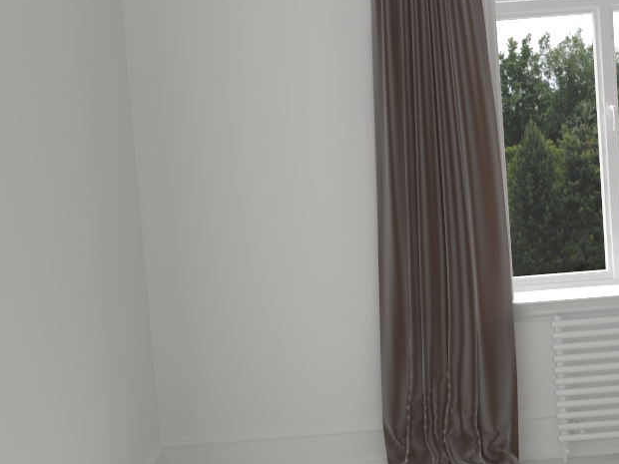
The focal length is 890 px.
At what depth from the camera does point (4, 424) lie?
6.13ft

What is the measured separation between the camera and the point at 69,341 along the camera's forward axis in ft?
7.97

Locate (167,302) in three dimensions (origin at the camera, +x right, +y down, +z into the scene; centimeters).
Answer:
(-60, 30, 370)

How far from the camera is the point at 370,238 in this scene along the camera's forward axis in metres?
3.70

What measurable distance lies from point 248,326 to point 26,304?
66.2 inches

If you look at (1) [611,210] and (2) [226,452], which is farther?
(1) [611,210]

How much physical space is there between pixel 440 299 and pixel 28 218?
189 centimetres

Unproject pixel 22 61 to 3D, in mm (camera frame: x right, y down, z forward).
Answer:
(-716, -425, 2222)

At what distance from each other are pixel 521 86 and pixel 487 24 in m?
0.46

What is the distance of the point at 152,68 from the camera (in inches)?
144

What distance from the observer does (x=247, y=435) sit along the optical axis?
12.2 ft

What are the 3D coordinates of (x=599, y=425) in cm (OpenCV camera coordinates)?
(119, 80, 362)

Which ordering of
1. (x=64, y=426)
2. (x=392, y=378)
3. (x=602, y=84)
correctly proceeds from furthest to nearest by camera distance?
1. (x=602, y=84)
2. (x=392, y=378)
3. (x=64, y=426)

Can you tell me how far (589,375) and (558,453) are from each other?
1.16ft

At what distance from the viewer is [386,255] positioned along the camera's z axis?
3628 millimetres

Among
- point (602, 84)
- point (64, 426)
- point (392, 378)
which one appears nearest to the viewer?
point (64, 426)

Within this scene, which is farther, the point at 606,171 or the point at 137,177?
the point at 606,171

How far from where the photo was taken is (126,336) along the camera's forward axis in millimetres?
3193

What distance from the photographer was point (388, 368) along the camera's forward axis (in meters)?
3.63

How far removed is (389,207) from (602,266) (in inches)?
45.8

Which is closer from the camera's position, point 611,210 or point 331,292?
point 331,292

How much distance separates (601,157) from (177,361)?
2110 millimetres

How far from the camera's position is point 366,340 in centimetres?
371
